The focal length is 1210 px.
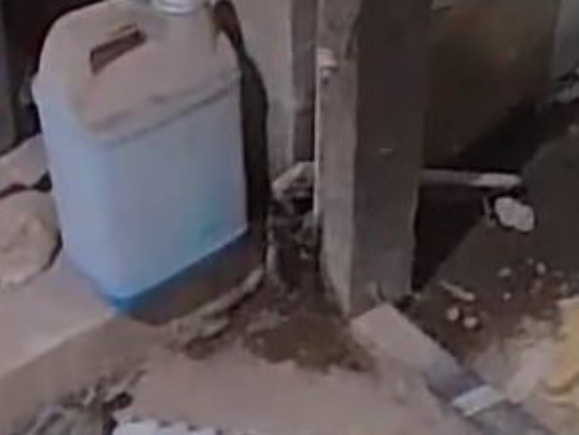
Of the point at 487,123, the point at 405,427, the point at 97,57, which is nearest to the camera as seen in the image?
the point at 97,57

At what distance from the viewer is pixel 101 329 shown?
123.5cm

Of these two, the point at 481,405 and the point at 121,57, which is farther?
the point at 481,405

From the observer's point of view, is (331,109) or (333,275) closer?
(331,109)

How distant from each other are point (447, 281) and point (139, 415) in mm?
369

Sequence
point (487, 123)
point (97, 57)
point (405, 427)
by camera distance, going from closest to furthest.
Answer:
1. point (97, 57)
2. point (405, 427)
3. point (487, 123)

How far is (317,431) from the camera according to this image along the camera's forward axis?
4.010 ft

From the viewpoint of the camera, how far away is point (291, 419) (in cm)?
123.7

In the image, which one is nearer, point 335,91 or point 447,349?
point 335,91

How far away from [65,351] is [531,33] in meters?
0.632

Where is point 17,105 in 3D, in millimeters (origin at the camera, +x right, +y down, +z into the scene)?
(-296, -123, 1342)

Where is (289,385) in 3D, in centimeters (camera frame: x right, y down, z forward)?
(0.1, 17.6, 128.0)

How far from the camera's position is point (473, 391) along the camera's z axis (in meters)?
1.247

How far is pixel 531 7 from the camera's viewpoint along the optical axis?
4.486ft

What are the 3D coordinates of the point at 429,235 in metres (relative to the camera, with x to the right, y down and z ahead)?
(0.159, 0.021, 1.371)

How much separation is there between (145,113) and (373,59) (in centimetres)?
21.2

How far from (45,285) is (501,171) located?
1.818 ft

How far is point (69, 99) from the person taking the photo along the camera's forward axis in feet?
3.585

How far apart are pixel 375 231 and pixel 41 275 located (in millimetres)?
341

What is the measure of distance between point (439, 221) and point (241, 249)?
267 millimetres

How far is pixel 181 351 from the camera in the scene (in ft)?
4.315

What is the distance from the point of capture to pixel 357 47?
1073 mm

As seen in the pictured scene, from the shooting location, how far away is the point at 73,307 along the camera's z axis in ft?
4.082
